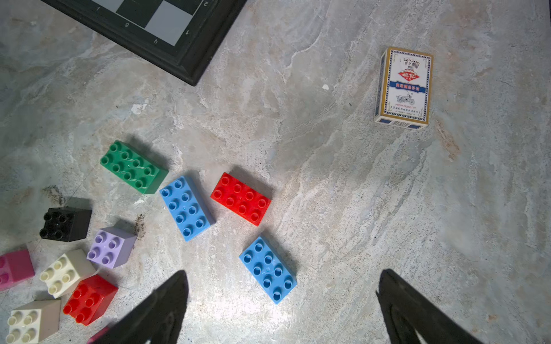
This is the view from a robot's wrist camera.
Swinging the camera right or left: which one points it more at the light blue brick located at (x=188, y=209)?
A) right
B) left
B
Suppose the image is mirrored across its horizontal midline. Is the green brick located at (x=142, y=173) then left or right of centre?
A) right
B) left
B
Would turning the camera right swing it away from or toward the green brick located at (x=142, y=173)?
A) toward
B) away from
B
